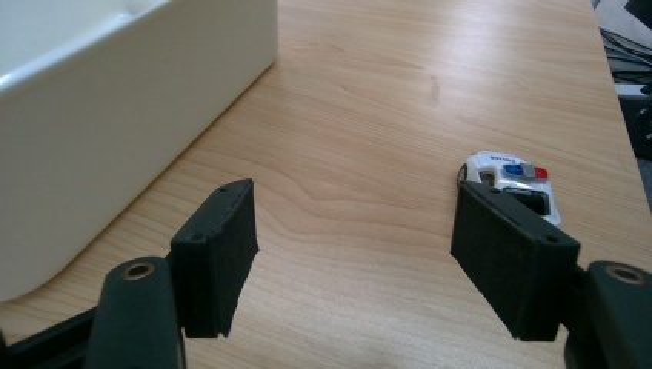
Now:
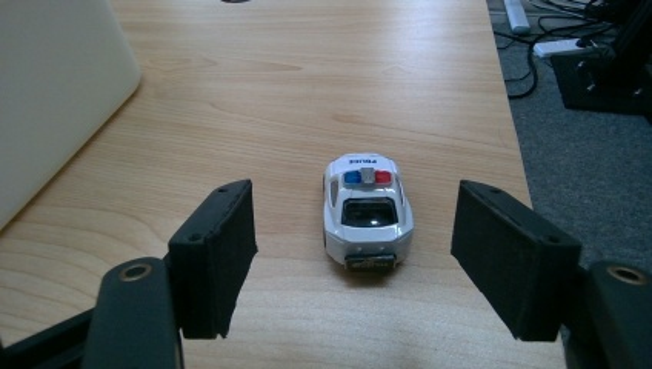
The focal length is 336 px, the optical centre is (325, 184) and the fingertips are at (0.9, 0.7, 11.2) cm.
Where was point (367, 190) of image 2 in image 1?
[524, 183]
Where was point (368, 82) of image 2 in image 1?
[488, 91]
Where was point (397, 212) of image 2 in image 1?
[549, 207]
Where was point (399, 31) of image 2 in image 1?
[516, 49]
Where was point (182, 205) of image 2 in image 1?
[326, 170]
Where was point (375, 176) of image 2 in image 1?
[535, 171]
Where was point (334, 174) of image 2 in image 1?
[484, 165]
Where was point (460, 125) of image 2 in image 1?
[579, 144]
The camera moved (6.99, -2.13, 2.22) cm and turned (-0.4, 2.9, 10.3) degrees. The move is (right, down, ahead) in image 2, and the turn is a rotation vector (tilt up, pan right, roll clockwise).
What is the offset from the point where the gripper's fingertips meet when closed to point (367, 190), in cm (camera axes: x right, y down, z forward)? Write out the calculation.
Match in image 1: (524, 183)
Lens distortion: small
Corrected for the turn = (524, 183) rotated by (0.4, -2.9, -10.3) degrees = (498, 148)
Parallax in x = 498 − 367 = 131 px
Pixels from centre = 498 − 325 = 173 px
Depth = (focal length × move right − pixels from centre × move ahead) / parallax = (336 × 6.99 − 173 × 2.22) / 131 = (2348.64 − 384.06) / 131 = 1964.58 / 131 = 15.0 cm
Right of the camera = (x − centre x) × depth / focal length = (367 − 325) × 15.0 / 336 = 1.9 cm
Down from the camera = (y − centre y) × depth / focal length = (190 − 184) × 15.0 / 336 = 0.3 cm
Offset = (right, down, depth) − fingertips = (1.9, 0.3, 15.0) − (0.9, 0.7, 11.2) = (1.0, -0.4, 3.8) cm
Is that point where the fingertips would close? no
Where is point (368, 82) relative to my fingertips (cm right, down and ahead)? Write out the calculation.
Match in image 1: (488, 91)
Lens distortion: small
Corrected for the turn = (488, 91) rotated by (0.4, -2.9, -10.3) degrees = (449, 65)
Parallax in x = 449 − 368 = 81 px
Pixels from centre = 449 − 325 = 124 px
Depth = (focal length × move right − pixels from centre × move ahead) / parallax = (336 × 6.99 − 124 × 2.22) / 81 = (2348.64 − 275.28) / 81 = 2073.36 / 81 = 25.6 cm
Right of the camera = (x − centre x) × depth / focal length = (368 − 325) × 25.6 / 336 = 3.3 cm
Down from the camera = (y − centre y) × depth / focal length = (82 − 184) × 25.6 / 336 = -7.8 cm
Offset = (right, down, depth) − fingertips = (3.3, -7.8, 25.6) − (0.9, 0.7, 11.2) = (2.4, -8.5, 14.4) cm
Is that point where the fingertips would close? no
